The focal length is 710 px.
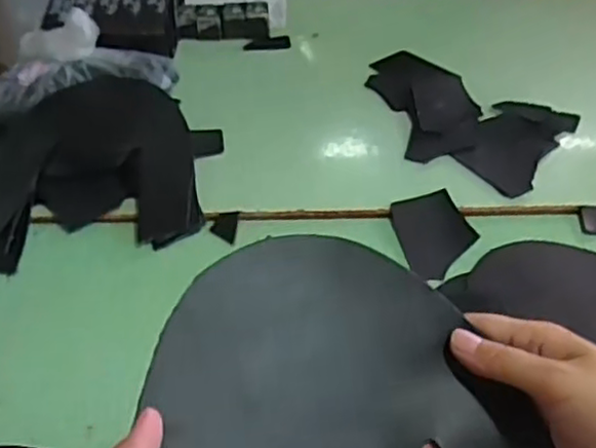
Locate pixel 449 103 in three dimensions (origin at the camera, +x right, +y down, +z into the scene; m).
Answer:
(0.183, -0.145, 0.845)

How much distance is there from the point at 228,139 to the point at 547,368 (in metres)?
0.563

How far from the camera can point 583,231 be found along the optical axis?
708mm

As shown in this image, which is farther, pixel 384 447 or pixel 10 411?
pixel 10 411

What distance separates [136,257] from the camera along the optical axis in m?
0.708

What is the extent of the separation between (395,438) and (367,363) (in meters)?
0.040

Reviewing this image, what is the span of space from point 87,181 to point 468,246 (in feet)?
1.313

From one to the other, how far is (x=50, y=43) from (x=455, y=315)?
67.5 cm

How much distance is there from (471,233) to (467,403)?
14.17 inches

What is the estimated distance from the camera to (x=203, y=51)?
972mm

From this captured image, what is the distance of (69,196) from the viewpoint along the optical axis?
0.755 metres

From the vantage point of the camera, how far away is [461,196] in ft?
2.402

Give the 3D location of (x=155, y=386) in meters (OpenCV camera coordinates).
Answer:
(-0.066, 0.076, 0.338)

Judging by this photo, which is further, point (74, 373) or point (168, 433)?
point (74, 373)

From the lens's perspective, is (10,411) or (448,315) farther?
(10,411)

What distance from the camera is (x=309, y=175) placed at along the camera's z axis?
783mm

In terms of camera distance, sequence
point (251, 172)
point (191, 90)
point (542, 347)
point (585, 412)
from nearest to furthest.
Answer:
1. point (585, 412)
2. point (542, 347)
3. point (251, 172)
4. point (191, 90)

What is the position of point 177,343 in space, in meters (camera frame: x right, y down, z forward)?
(-0.058, 0.058, 0.348)

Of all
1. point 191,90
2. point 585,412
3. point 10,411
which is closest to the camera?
point 585,412

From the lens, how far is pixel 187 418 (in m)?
0.335

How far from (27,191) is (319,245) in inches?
18.82

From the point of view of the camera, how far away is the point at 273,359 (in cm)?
35.8

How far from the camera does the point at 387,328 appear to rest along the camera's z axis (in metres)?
0.374
